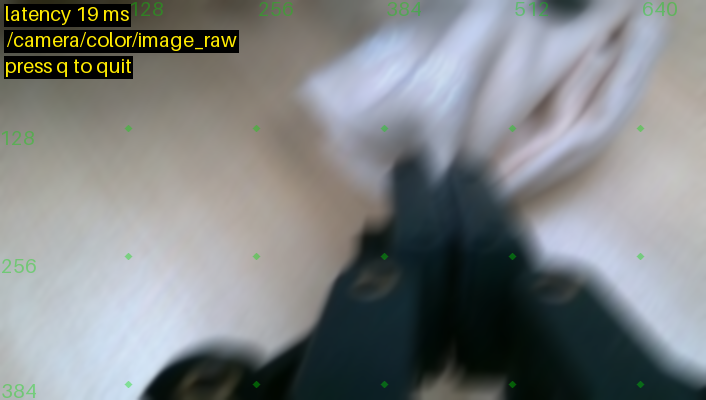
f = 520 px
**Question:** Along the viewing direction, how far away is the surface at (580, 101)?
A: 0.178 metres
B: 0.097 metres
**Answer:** B

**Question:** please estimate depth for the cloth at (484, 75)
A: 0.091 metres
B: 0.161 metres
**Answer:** A

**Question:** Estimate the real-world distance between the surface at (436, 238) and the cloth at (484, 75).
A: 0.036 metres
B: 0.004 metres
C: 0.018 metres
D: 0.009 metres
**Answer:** A

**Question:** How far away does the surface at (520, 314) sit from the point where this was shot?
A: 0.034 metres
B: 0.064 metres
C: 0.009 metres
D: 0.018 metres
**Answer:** B

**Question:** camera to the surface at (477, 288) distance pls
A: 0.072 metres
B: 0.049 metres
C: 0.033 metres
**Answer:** A

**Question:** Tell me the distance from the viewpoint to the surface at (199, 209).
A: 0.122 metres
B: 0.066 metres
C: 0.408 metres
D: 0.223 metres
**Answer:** A

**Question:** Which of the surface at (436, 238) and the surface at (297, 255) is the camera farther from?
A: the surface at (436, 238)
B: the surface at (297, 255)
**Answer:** B

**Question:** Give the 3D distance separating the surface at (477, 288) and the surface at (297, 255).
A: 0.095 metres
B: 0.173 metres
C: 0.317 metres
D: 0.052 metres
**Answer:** D

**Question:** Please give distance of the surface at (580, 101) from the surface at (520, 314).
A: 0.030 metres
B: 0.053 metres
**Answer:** B

